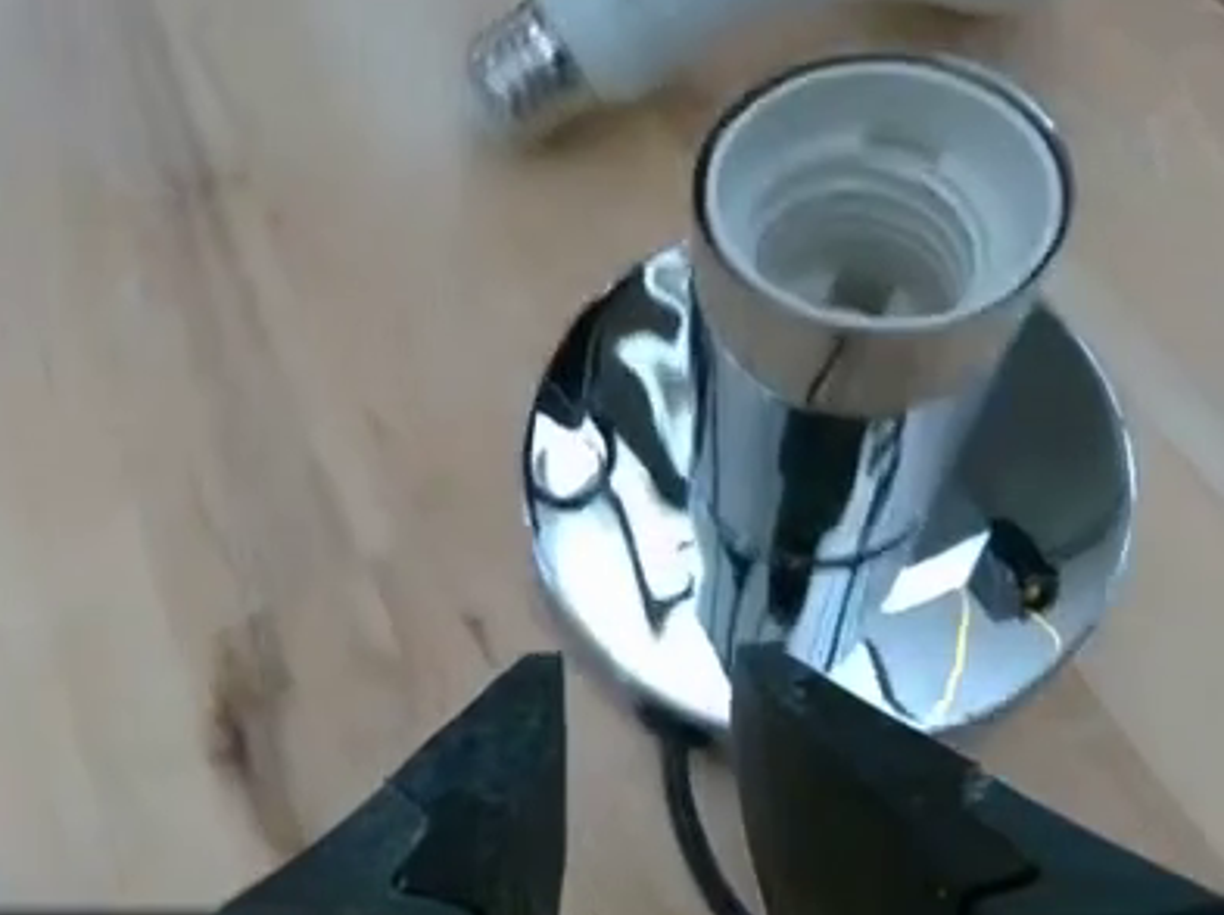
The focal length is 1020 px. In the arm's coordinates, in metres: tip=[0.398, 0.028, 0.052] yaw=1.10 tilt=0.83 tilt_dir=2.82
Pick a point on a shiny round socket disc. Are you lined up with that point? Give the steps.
Shiny round socket disc: at (976, 620)
Going straight down, the gripper lands at: (678, 817)
Error right in the picture ~ 0.046 m
Error up in the picture ~ 0.026 m
Picture right, in the arm's axes = (cos(yaw), sin(yaw)) = (cos(1.10), sin(1.10)) = (0.454, 0.891)
Picture up, in the arm's axes = (-sin(yaw), cos(yaw)) = (-0.891, 0.454)
Move = error right * picture right + error up * picture up = 0.046 * (0.454, 0.891) + 0.026 * (-0.891, 0.454) = (-0.002, 0.053) m
Goal = tip + move = (0.398, 0.028) + (-0.002, 0.053) = (0.396, 0.081) m
Distance to move = sqrt((-0.002)**2 + 0.053**2) = 0.053 m
Lined up (within 0.02 m)? 0.053 >= 0.02, so no
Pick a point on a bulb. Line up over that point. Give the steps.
Bulb: at (580, 51)
Going straight down, the gripper lands at: (678, 817)
Error right in the picture ~ -0.011 m
Error up in the picture ~ 0.147 m
Picture right, in the arm's axes = (cos(yaw), sin(yaw)) = (cos(1.10), sin(1.10)) = (0.454, 0.891)
Picture up, in the arm's axes = (-sin(yaw), cos(yaw)) = (-0.891, 0.454)
Move = error right * picture right + error up * picture up = -0.011 * (0.454, 0.891) + 0.147 * (-0.891, 0.454) = (-0.136, 0.057) m
Goal = tip + move = (0.398, 0.028) + (-0.136, 0.057) = (0.262, 0.085) m
Distance to move = sqrt((-0.136)**2 + 0.057**2) = 0.147 m
Lined up before the move (within 0.02 m)? 0.147 >= 0.02, so no
